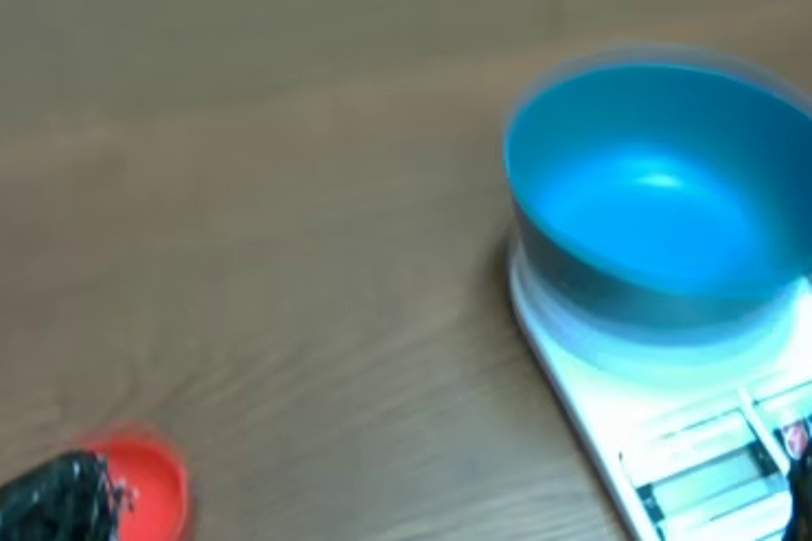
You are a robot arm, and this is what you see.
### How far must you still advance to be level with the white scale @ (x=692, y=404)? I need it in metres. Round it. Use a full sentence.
The gripper's remaining advance to be level with the white scale @ (x=692, y=404) is 0.20 m.

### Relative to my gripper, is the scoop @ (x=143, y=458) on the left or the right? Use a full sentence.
The scoop @ (x=143, y=458) lies to the gripper's left.

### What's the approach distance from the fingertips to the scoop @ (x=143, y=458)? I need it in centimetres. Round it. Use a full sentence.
To be level with the scoop @ (x=143, y=458), the gripper must still advance 17 cm.

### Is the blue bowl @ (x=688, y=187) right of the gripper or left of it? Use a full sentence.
In this image, the blue bowl @ (x=688, y=187) sits on the gripper's right.

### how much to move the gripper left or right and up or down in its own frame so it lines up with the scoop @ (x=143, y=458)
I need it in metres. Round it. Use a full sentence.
The in-plane displacement from the gripper axis to the scoop @ (x=143, y=458) amounts to 0.14 m left and 0.15 m down.

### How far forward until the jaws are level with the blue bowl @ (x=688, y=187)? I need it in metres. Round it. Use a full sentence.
Projected onto the approach axis, the distance from the fingertips to the blue bowl @ (x=688, y=187) comes to 0.31 m.

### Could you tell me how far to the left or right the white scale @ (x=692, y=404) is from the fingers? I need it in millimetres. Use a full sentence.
To line the gripper up with the white scale @ (x=692, y=404), it needs to move 110 mm right.

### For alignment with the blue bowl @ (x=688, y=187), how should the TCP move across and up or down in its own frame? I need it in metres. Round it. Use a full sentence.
To line the gripper up with the blue bowl @ (x=688, y=187) in its own frame, it should move 0.13 m right and 0.08 m down.

